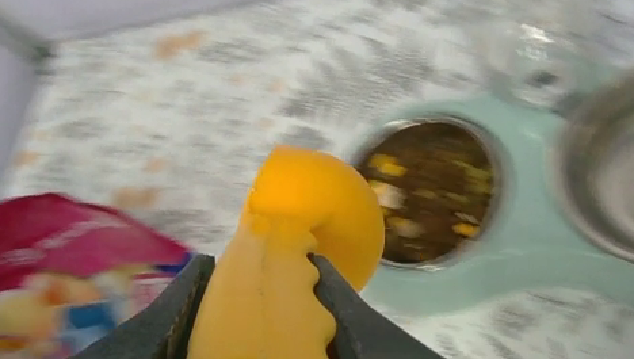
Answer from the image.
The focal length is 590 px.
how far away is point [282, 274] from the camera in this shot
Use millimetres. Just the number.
120
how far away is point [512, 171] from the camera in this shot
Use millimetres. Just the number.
395
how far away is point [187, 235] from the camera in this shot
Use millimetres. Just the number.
577
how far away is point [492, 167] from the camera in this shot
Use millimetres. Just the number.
414
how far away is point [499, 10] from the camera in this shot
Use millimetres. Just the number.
512
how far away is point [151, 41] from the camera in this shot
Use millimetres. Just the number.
737
